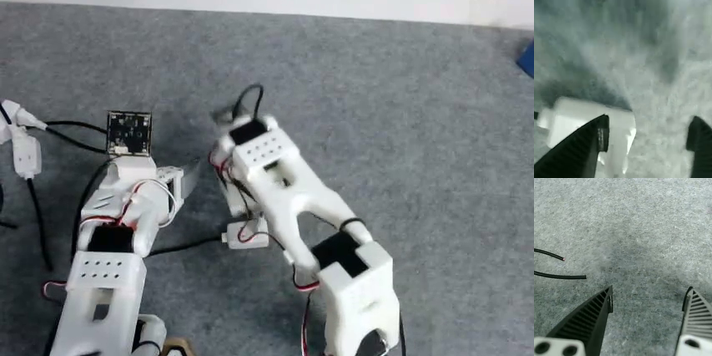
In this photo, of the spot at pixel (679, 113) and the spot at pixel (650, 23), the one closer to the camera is the spot at pixel (650, 23).
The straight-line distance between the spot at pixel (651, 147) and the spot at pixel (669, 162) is 2 centimetres.
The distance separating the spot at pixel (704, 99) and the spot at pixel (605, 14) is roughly 8 centimetres.
